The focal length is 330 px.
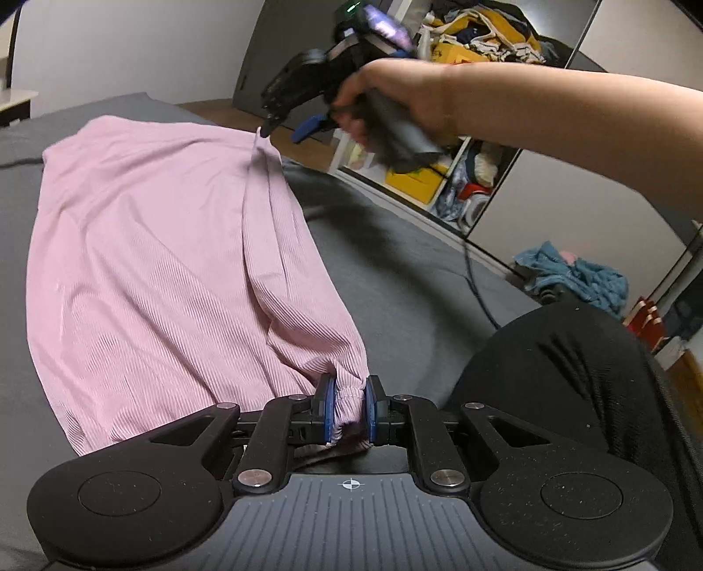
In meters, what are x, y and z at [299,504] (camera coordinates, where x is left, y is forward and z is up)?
(0.009, 0.052, -0.038)

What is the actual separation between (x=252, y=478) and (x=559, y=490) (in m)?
0.064

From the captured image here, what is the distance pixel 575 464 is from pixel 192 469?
85mm

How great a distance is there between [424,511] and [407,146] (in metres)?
0.240

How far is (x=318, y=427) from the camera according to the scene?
0.320ft

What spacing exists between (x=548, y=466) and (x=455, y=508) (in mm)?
25

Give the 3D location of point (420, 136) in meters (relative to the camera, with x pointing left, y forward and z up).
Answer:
(-0.058, 0.228, 0.128)

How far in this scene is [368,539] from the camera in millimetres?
44

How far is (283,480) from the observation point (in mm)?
60

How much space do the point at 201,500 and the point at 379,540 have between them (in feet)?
0.109

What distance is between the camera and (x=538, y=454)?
0.061 meters

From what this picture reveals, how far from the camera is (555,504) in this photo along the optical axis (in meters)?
0.045

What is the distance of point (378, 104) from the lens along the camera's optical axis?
23.2 centimetres

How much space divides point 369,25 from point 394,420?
0.990 ft

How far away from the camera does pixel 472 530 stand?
44mm

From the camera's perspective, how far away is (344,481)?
6.0cm

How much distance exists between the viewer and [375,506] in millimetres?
53

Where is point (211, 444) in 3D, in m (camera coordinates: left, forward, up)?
(0.033, 0.070, -0.036)
